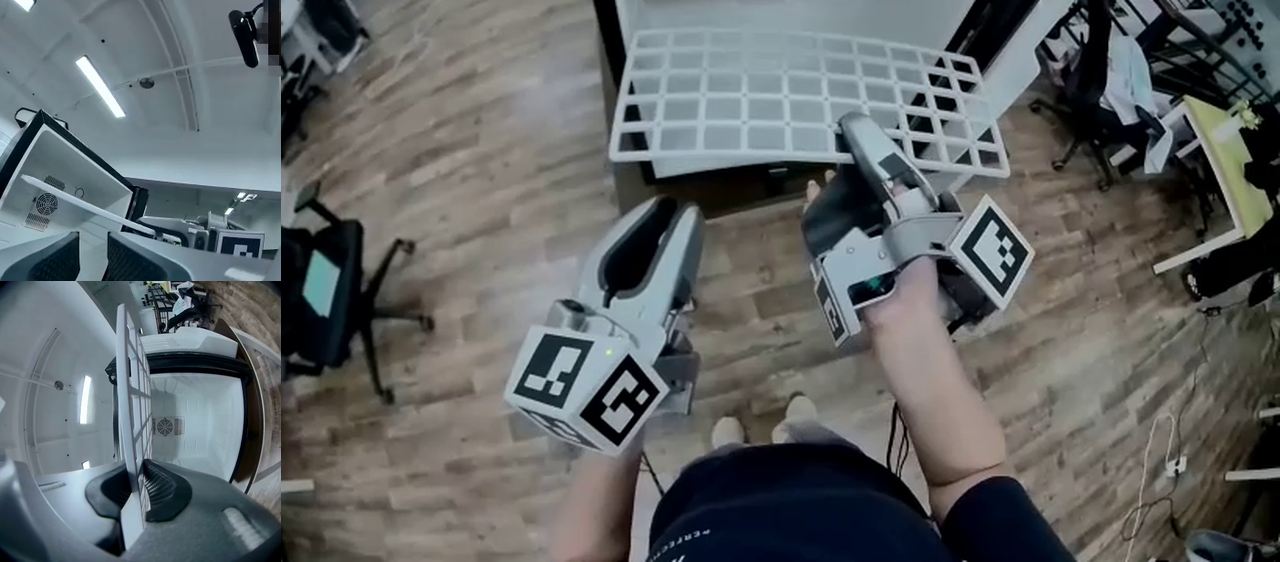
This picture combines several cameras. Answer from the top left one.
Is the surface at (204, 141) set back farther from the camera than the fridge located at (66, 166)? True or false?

True.

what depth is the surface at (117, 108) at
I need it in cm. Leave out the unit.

234.5

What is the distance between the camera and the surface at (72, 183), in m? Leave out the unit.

0.462

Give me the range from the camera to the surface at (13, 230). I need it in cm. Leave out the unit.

23.4

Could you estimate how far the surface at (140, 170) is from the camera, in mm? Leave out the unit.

3189

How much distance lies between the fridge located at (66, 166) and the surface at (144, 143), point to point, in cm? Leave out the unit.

325.7

